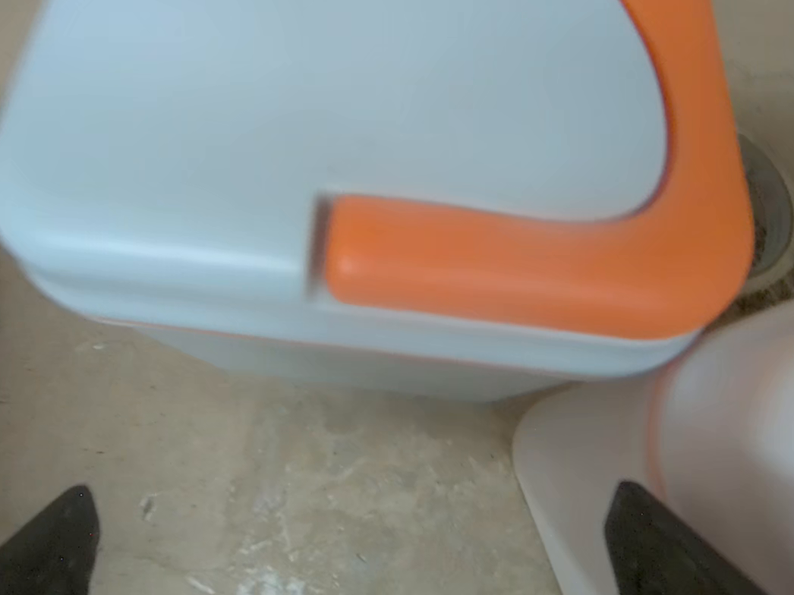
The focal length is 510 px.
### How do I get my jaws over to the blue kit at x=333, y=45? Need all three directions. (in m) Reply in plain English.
That's 0.004 m to the left, 0.071 m up and 0.046 m forward.

